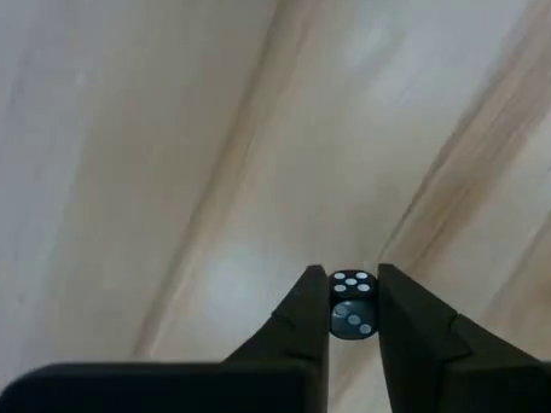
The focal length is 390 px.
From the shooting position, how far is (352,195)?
0.111 metres

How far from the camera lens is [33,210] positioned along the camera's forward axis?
0.111m

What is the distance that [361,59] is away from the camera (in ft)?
0.322

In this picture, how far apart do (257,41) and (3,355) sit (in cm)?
12.1

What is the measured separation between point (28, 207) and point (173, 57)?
0.184 ft

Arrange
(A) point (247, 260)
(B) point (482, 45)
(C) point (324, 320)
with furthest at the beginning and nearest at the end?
(A) point (247, 260) > (B) point (482, 45) > (C) point (324, 320)

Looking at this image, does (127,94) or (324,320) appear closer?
(324,320)

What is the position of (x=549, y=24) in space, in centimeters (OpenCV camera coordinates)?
(7.2, -4.8, 9.5)

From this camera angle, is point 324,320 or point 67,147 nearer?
point 324,320

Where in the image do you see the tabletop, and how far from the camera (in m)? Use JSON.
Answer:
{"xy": [110, 172], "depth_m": 0.108}

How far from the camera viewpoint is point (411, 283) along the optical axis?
0.089m

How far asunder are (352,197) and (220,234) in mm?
39

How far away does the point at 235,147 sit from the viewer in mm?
106

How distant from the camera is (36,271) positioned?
118 mm

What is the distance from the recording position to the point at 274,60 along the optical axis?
0.098m

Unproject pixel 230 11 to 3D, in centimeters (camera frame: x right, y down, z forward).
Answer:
(-1.0, -4.6, 9.4)

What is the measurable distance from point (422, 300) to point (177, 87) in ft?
0.252

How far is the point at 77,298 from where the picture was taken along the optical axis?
0.398 feet
